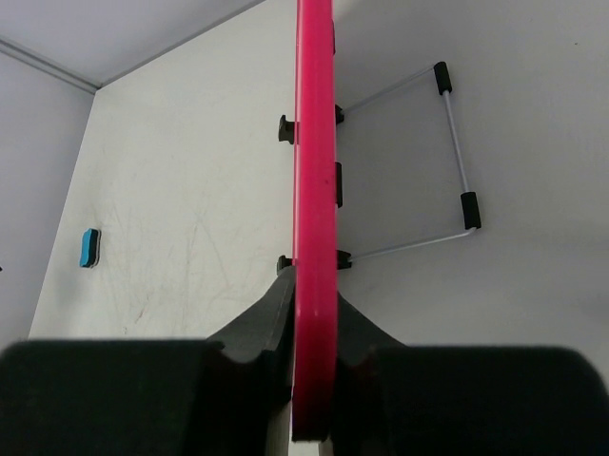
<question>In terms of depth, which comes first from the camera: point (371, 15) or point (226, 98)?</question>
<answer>Point (371, 15).</answer>
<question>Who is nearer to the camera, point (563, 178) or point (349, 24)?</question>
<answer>Point (563, 178).</answer>
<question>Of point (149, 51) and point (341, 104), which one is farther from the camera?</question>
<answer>Point (149, 51).</answer>
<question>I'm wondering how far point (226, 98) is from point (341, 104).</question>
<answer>Roughly 0.215 meters.</answer>
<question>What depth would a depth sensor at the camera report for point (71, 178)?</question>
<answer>Roughly 0.947 meters.</answer>
